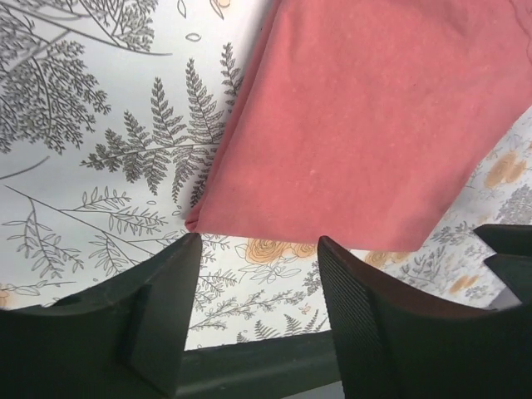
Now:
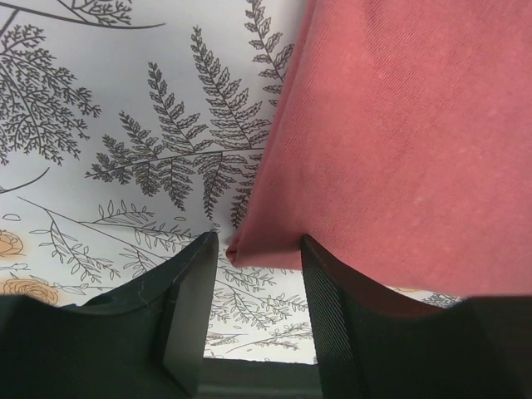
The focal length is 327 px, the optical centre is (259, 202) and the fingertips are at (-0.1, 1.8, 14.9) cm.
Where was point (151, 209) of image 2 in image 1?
[129, 194]
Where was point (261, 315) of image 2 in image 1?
[200, 295]
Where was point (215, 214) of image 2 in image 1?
[179, 197]
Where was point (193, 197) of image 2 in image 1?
[165, 182]
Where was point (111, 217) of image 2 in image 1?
[92, 203]
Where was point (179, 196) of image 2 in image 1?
[154, 182]
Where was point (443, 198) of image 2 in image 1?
[325, 170]
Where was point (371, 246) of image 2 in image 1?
[287, 210]
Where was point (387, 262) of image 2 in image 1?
[297, 221]
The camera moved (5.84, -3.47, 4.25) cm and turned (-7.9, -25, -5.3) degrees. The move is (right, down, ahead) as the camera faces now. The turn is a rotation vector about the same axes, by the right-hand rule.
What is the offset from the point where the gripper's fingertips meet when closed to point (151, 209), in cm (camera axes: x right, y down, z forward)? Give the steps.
Same point in image 1: (129, 194)
Lens distortion: small
Corrected for the turn = (129, 194) rotated by (7.9, 25, 5.3) degrees = (281, 145)
Shift in x = 281 − 151 = 130 px
Pixels from centre = 281 − 259 = 22 px
Depth = (focal length × move right − pixels from centre × move ahead) / shift = (327 × 5.84 − 22 × 4.25) / 130 = (1909.68 − 93.5) / 130 = 1816.18 / 130 = 14.0 cm
Right of the camera = (x − centre x) × depth / focal length = (151 − 259) × 14.0 / 327 = -4.6 cm
Down from the camera = (y − centre y) × depth / focal length = (209 − 202) × 14.0 / 327 = 0.3 cm
Offset = (right, down, depth) − fingertips = (-4.6, 0.3, 14.0) − (-0.1, 1.8, 14.9) = (-4.5, -1.5, -0.9) cm
Would the fingertips close on that exact spot? maybe
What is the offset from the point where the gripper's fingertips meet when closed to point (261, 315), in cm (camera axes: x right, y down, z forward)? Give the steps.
Same point in image 1: (200, 295)
Lens distortion: small
Corrected for the turn = (200, 295) rotated by (7.9, 25, 5.3) degrees = (339, 249)
Shift in x = 339 − 261 = 78 px
Pixels from centre = 339 − 259 = 80 px
Depth = (focal length × move right − pixels from centre × move ahead) / shift = (327 × 5.84 − 80 × 4.25) / 78 = (1909.68 − 340) / 78 = 1569.68 / 78 = 20.1 cm
Right of the camera = (x − centre x) × depth / focal length = (261 − 259) × 20.1 / 327 = 0.1 cm
Down from the camera = (y − centre y) × depth / focal length = (315 − 202) × 20.1 / 327 = 6.9 cm
Offset = (right, down, depth) − fingertips = (0.1, 6.9, 20.1) − (-0.1, 1.8, 14.9) = (0.2, 5.1, 5.2) cm
Would the fingertips close on that exact spot? no
